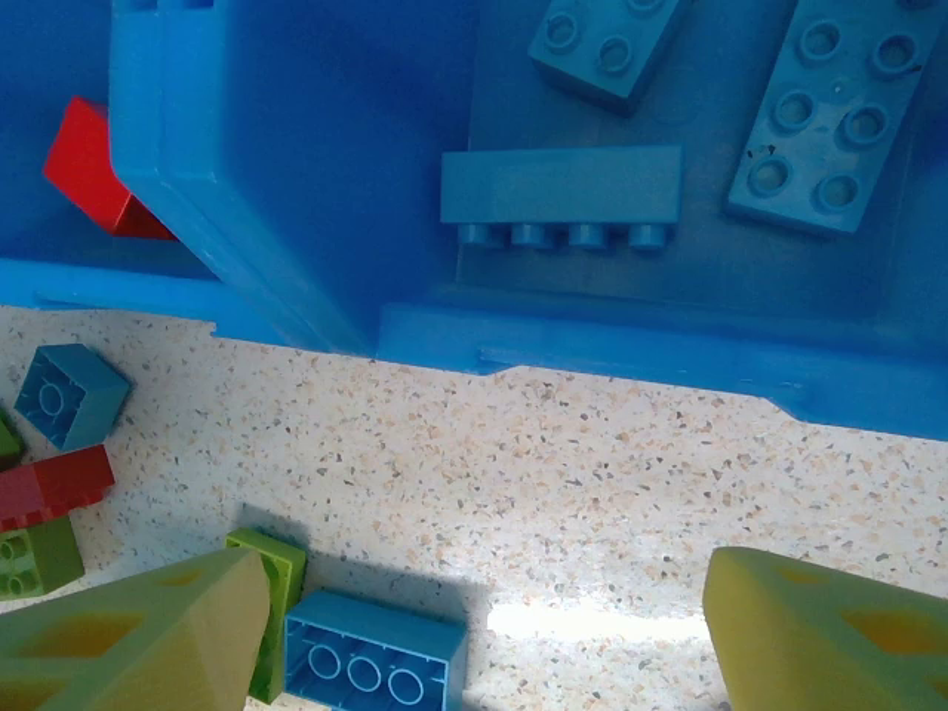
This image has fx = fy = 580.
Input: How far ahead, along the approach direction, is the blue brick at <853, 55> from the gripper fingers, in centimeters? Reply in plain English.
Output: Only counting the approach direction, the blue brick at <853, 55> is forward of the fingertip plane by 9.1 centimetres.
Input: How far would the fingers have to move in a straight line to touch the light blue lego at <70, 399>, in centimeters? Reply in plain English.
Output: The gap between the jaw tips and the light blue lego at <70, 399> is about 21.8 centimetres.
Input: Check the distance from my fingertips to the green lego at <285, 562>. I need it in centimeters. Reply in plain English.
Output: The straight-line distance between the gripper tips and the green lego at <285, 562> is 15.4 centimetres.
Input: Left/right offset of the blue brick at <853, 55> with respect to the end effector, in centimeters? Reply in plain English.
Output: Laterally, the blue brick at <853, 55> lies away from the gripper tips by 9.0 centimetres right.
